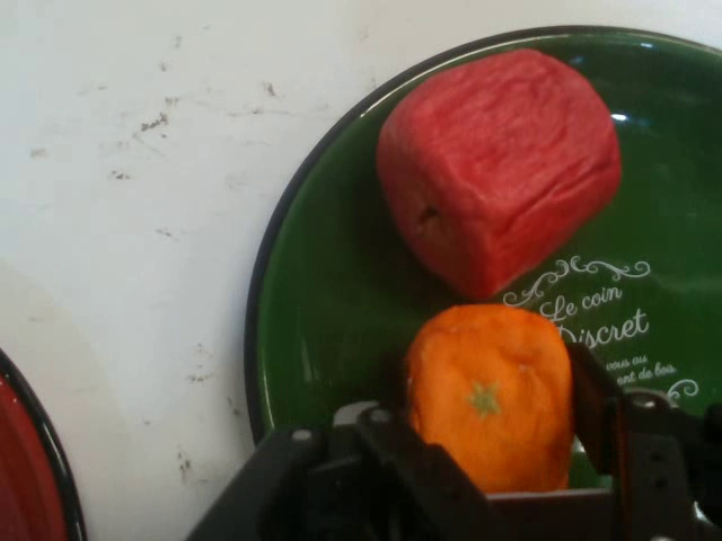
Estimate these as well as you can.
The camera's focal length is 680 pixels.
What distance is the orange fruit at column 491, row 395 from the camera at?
16.6 cm

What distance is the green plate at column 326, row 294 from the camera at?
23.7 cm

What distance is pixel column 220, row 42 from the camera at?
29.5 cm

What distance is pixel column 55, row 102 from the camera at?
28.7 cm

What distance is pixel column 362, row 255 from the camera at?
24.6 cm

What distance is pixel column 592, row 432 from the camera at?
15.5 cm

